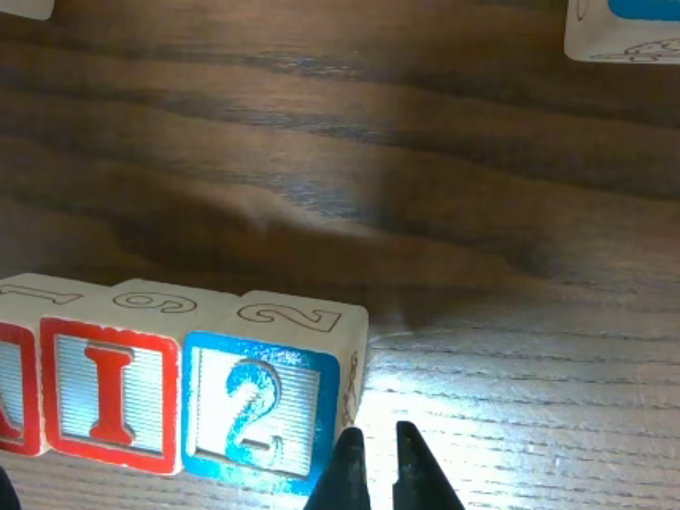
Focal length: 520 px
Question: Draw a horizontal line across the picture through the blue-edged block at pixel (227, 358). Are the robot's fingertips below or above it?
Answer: below

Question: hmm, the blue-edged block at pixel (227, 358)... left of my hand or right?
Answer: left

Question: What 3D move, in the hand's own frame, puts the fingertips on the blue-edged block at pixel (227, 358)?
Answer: 0.024 m to the left, 0.021 m up, 0.006 m forward

